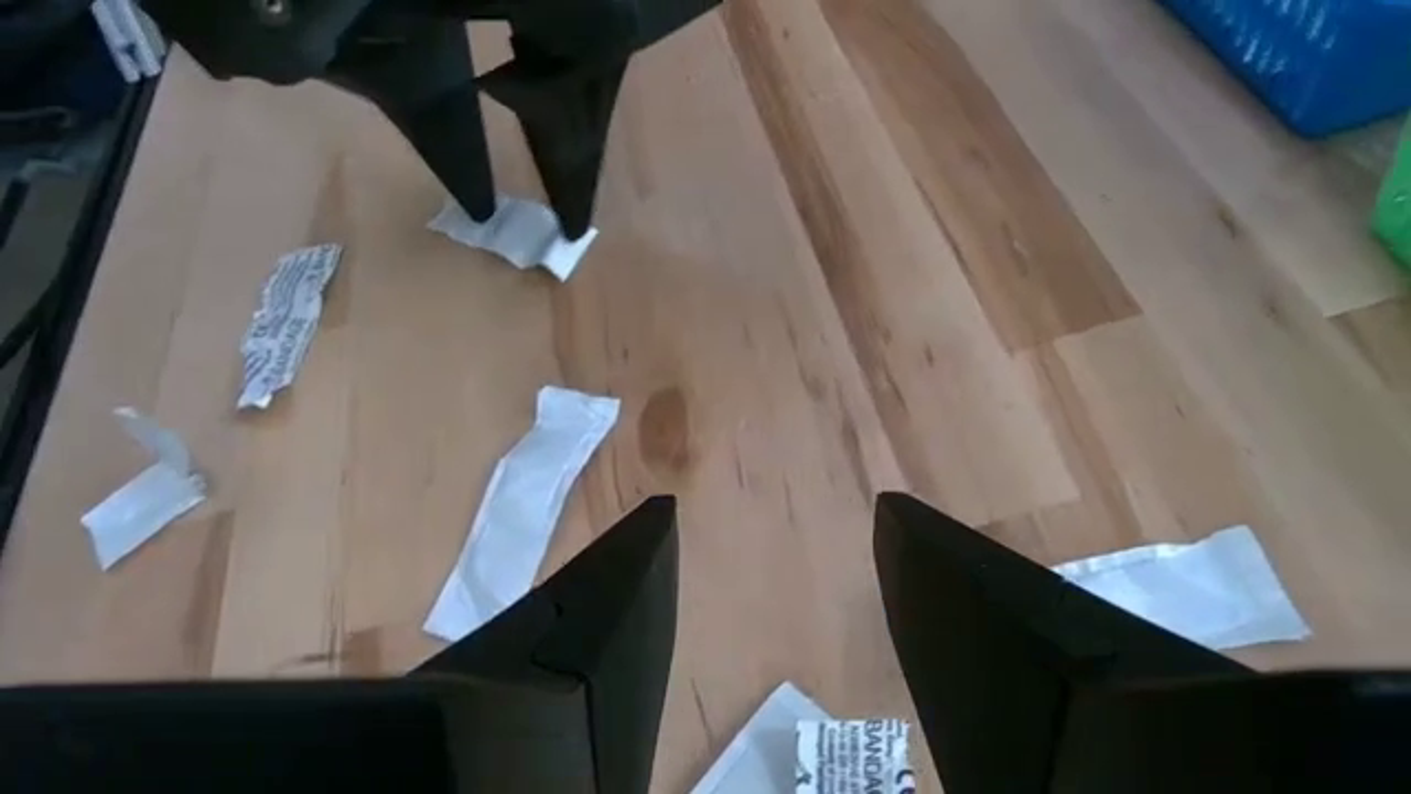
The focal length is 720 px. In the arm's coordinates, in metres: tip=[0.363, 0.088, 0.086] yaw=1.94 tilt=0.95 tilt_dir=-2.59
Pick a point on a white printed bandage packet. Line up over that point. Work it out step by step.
White printed bandage packet: pixel (276, 340)
Spot straight below the gripper: (852, 656)
Gap right in the picture ≈ -0.212 m
Gap up in the picture ≈ 0.127 m
Picture right, in the arm's axes = (cos(yaw), sin(yaw)) = (cos(1.94), sin(1.94)) = (-0.361, 0.933)
Picture up, in the arm's axes = (-sin(yaw), cos(yaw)) = (-0.933, -0.361)
Move = gap right × picture right + gap up × picture up = -0.212 × (-0.361, 0.933) + 0.127 × (-0.933, -0.361) = (-0.042, -0.244) m
New position = tip + move = (0.363, 0.088) + (-0.042, -0.244) = (0.321, -0.156) m
Length of the move = √((-0.042)² + (-0.244)²) = 0.248 m
Already lined up (within 0.02 m)? 0.248 ≥ 0.02, so no
